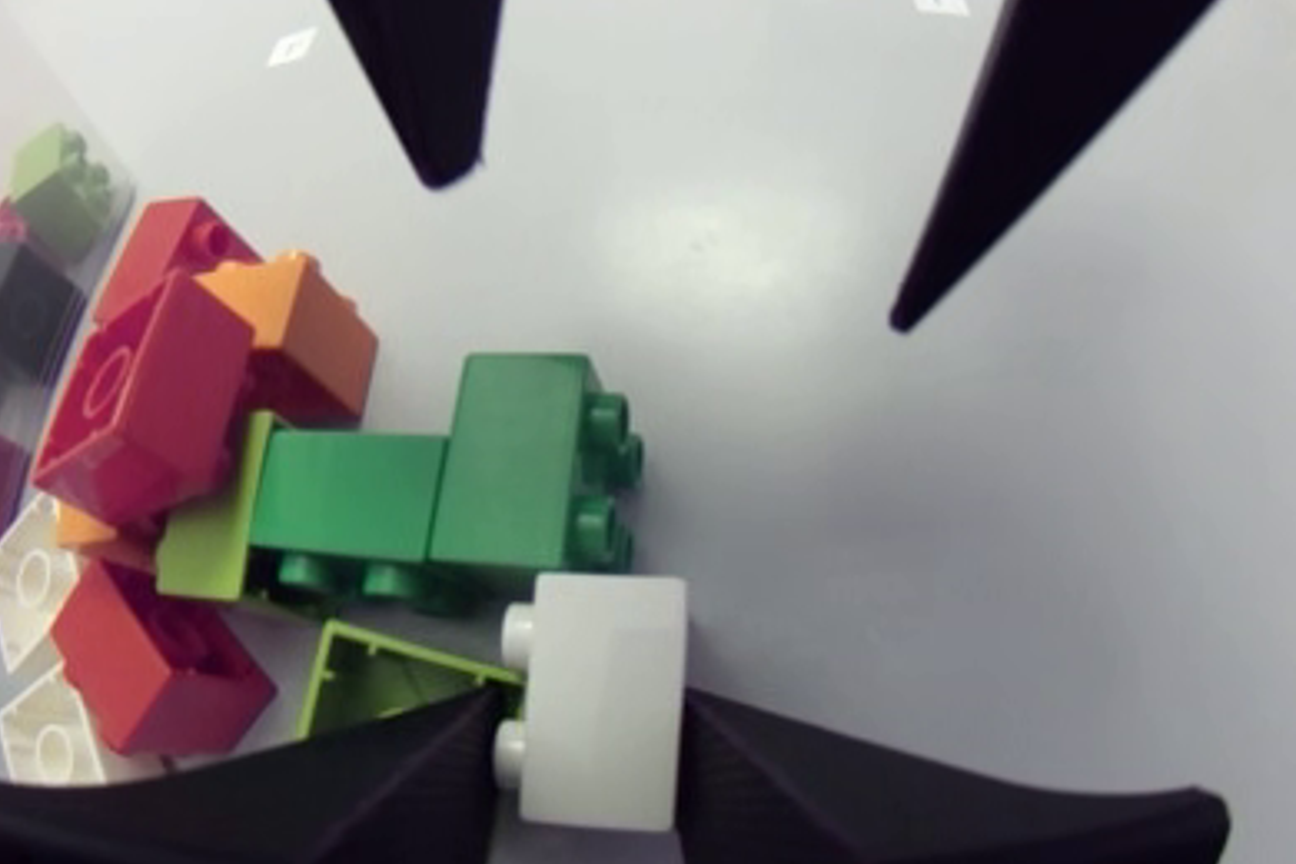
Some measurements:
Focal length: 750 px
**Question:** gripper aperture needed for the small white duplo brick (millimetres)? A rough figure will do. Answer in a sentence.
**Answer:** It measures about 20 mm.

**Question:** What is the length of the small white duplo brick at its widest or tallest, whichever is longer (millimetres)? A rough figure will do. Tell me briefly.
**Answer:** 33 mm.

